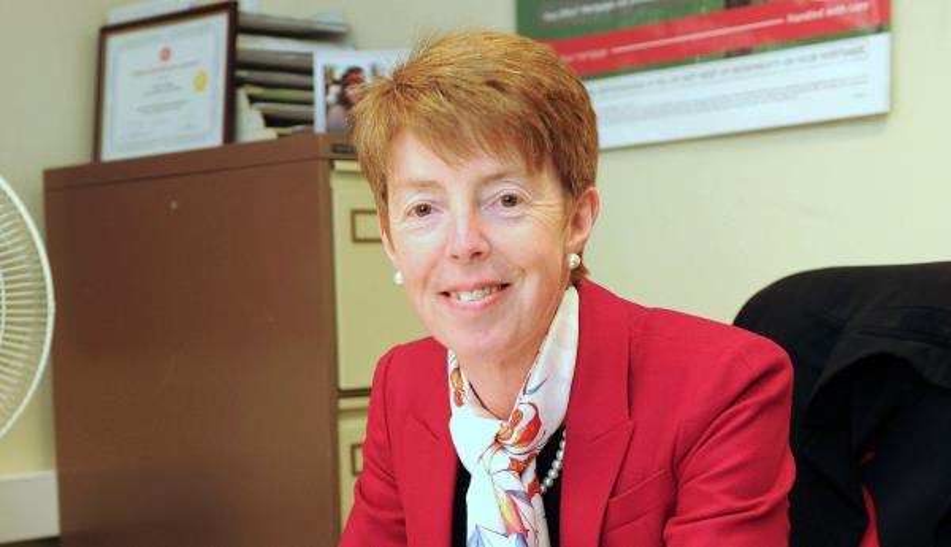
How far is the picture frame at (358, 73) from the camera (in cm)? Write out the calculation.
Edge pixels: (313, 54), (409, 54)
Physical size: about 18.5 cm
Size in pixels = 409 - 313 = 96 px
Focal length: about 1230 px
Depth = focal length * physical size / size in pixels = 1230 * 18.5 / 96 = 237.0 cm
